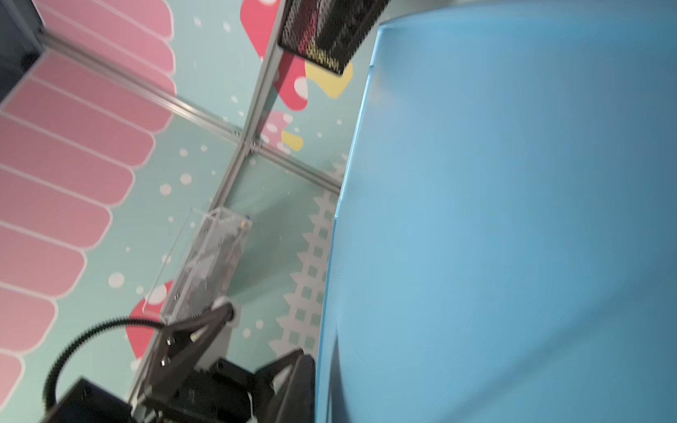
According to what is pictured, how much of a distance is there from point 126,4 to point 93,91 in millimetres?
279

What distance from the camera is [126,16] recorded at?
0.616 metres

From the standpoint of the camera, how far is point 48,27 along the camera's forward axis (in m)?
0.691

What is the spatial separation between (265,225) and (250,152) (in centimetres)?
22.7

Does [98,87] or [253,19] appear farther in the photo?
[98,87]

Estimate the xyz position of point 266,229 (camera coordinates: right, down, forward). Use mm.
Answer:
(-228, 54, 850)

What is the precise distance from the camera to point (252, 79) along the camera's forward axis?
0.692 m

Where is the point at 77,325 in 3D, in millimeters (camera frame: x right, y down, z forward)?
(-613, 250, 608)

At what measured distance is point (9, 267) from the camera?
1.908ft

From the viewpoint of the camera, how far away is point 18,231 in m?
0.602

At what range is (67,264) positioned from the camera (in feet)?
2.052

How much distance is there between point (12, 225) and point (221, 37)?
63.7 centimetres

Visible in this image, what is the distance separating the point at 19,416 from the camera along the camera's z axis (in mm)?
537

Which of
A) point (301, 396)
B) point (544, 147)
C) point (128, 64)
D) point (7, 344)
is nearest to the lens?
point (544, 147)

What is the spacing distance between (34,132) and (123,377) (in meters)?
0.611

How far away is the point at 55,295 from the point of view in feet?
1.979

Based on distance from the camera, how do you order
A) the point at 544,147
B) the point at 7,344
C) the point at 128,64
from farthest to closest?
the point at 128,64
the point at 7,344
the point at 544,147

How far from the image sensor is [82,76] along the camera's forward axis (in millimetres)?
729

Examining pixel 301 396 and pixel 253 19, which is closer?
pixel 301 396

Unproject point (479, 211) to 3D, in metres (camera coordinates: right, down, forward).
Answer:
(0.022, 0.000, 0.044)

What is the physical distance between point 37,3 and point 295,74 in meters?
0.666

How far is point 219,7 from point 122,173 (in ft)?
1.582

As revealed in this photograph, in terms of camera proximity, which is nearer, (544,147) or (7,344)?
(544,147)
